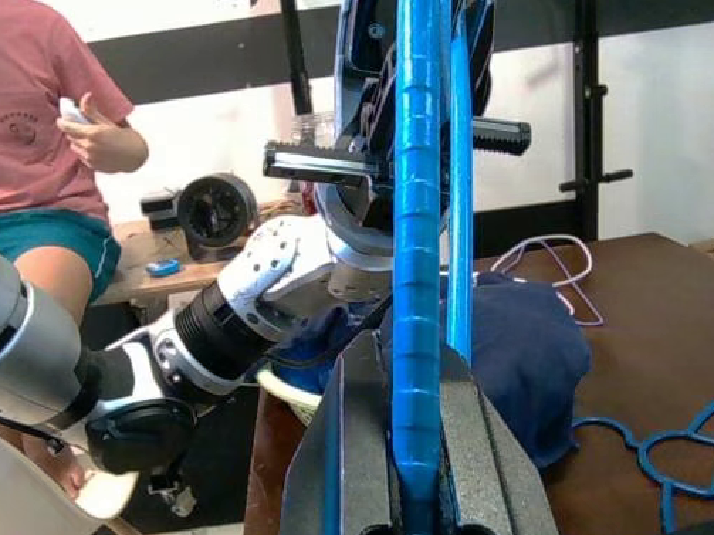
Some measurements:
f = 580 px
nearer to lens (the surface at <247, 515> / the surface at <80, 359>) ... surface at <80, 359>
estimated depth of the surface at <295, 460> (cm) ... 7
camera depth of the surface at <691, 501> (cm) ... 42
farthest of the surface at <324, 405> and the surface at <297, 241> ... surface at <297, 241>
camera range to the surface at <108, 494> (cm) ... 96
